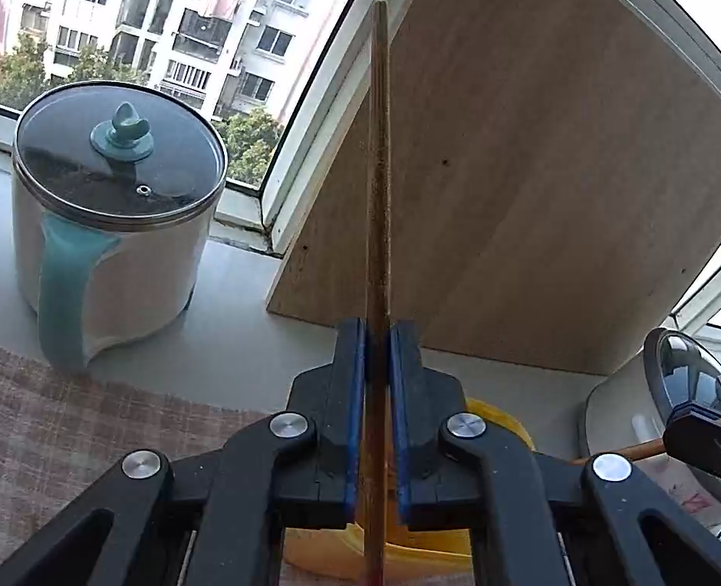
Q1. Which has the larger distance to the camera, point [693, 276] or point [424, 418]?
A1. point [693, 276]

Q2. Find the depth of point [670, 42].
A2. 0.342 m

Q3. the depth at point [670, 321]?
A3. 0.876 m

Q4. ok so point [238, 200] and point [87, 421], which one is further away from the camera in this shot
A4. point [238, 200]

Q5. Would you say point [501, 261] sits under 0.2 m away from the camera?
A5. nope

